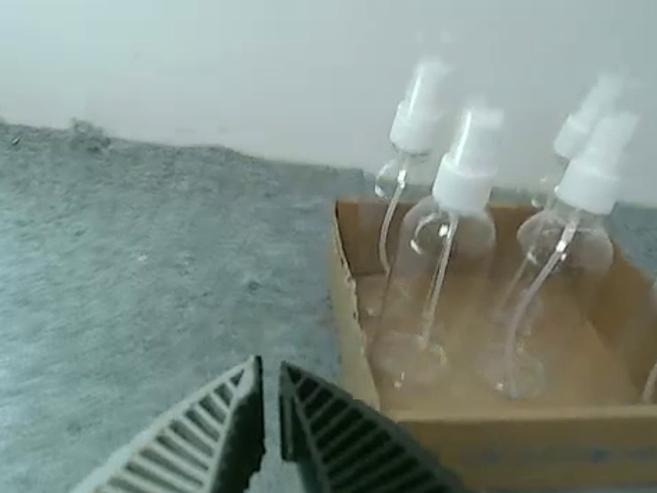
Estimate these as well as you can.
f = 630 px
- Would point (428, 337) be more than 240 millimeters from the camera in this shot?
- Yes
- Which is closer to the camera if you compare point (315, 450) and point (106, 309)?
- Point (315, 450)
- Next: point (151, 56) or point (89, 320), which is closer to the camera?
- Point (89, 320)
- Point (258, 9) is how far from the camera? Measure in millimeters.
- 442 millimeters
- From the camera, how far is point (202, 328)? Measure in millimeters.
- 334 millimeters
